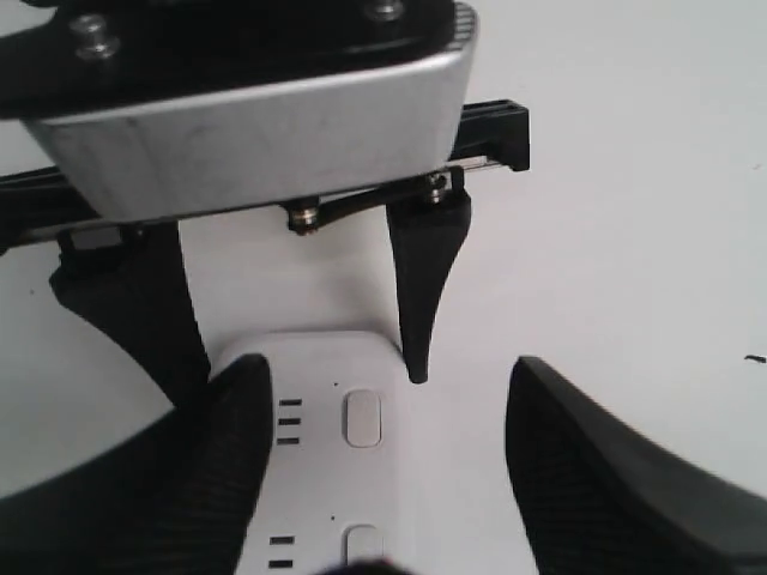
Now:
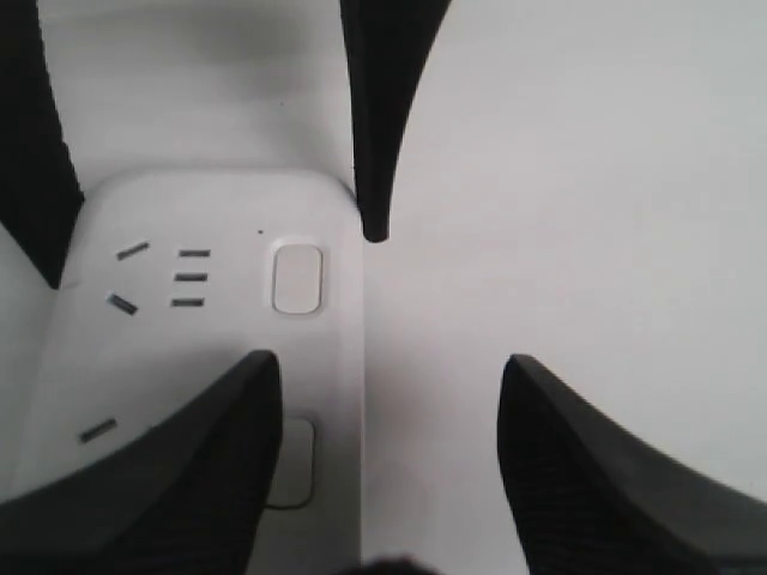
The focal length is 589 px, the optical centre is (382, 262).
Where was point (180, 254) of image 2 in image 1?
[280, 403]
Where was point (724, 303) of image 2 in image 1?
[693, 416]
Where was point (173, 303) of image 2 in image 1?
[277, 442]
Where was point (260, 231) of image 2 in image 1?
[335, 384]
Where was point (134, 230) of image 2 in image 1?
hidden
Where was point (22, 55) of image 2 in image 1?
[172, 273]
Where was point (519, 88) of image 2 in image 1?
[521, 243]
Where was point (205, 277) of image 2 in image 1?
[299, 421]
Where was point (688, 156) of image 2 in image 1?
[659, 293]
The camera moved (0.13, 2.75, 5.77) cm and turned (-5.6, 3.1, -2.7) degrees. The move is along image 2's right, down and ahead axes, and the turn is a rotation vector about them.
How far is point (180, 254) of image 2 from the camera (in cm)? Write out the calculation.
In image 1: (280, 403)
Lens distortion: small
With the camera's turn undone = (280, 403) rotated by (5.6, -3.1, 2.7) degrees = (244, 339)
Shift in y = 339 - 254 = 85 px
Pixels from centre = 339 - 262 = 77 px
Depth = (focal length * move down - pixels from centre * move ahead) / shift = (589 * 2.75 - 77 * 5.77) / 85 = (1619.75 - 444.29) / 85 = 1175.46 / 85 = 13.8 cm
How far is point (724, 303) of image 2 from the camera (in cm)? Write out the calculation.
In image 1: (693, 416)
Lens distortion: small
With the camera's turn undone = (693, 416) rotated by (5.6, -3.1, 2.7) degrees = (641, 366)
Shift in x = 641 - 724 = -83 px
Pixels from centre = 641 - 382 = 259 px
Depth = (focal length * move right - pixels from centre * move ahead) / shift = (589 * 0.13 - 259 * 5.77) / (-83) = (76.57 - 1494.43) / (-83) = -1417.86 / (-83) = 17.1 cm
